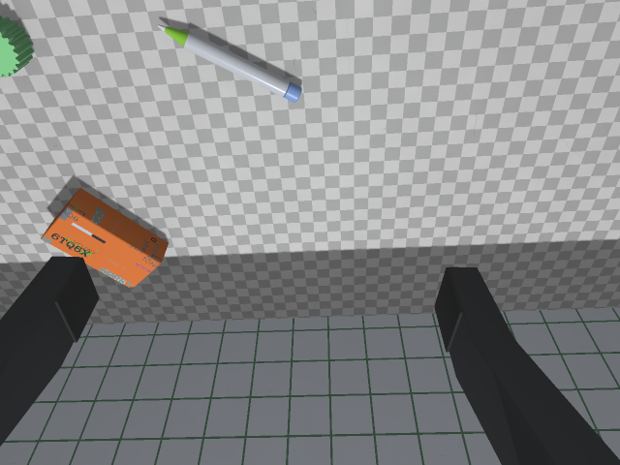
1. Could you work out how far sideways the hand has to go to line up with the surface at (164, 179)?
Left 12.4 centimetres
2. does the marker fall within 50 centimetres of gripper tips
Yes
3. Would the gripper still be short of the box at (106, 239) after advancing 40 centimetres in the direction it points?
No
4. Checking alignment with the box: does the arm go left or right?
Left
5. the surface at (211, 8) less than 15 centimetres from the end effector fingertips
No
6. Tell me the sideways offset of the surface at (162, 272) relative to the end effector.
Left 15.2 centimetres
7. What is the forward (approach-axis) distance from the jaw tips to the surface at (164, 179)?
26.3 centimetres
